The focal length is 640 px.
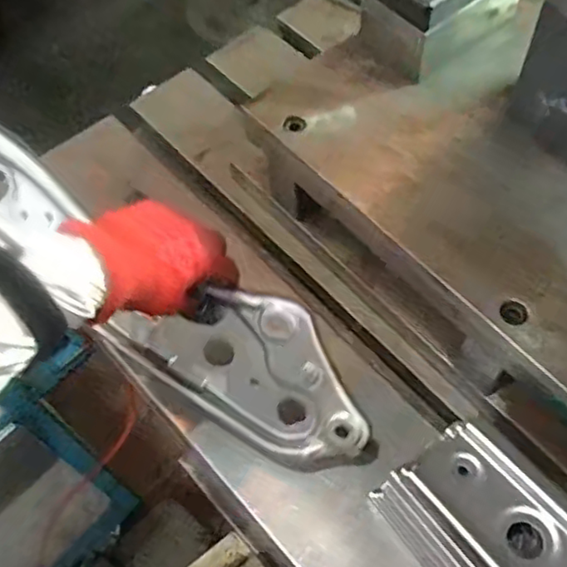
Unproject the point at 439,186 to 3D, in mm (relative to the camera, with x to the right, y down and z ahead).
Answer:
(128, -76, 521)

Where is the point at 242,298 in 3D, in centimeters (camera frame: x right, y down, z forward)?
(-3.0, 1.4, 50.2)

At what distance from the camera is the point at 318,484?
1.764 ft

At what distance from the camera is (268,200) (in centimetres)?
67.0

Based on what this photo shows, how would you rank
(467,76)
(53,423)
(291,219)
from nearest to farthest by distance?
1. (467,76)
2. (291,219)
3. (53,423)

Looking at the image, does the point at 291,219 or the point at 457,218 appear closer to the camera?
the point at 457,218

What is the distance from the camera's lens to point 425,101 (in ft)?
1.858

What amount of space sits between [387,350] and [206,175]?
0.935ft

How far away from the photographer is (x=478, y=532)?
0.409 m

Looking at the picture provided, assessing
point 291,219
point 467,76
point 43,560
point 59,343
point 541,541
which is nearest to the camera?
point 541,541

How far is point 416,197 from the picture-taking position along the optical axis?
51.6cm

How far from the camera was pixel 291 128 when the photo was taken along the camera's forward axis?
565 mm

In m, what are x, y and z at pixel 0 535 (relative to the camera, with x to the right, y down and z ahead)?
(-0.557, 0.505, 1.266)

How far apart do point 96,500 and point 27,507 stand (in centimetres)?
14.4

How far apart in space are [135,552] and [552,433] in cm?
113.9

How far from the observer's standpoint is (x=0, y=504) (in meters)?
0.995

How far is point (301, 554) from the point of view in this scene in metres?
0.507

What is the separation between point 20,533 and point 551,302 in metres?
1.191

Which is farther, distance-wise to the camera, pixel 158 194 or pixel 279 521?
pixel 158 194

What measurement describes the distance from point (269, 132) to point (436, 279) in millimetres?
207

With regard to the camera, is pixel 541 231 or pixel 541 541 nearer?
pixel 541 541

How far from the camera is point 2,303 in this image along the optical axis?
0.373 metres

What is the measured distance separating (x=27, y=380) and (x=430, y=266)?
0.602 meters
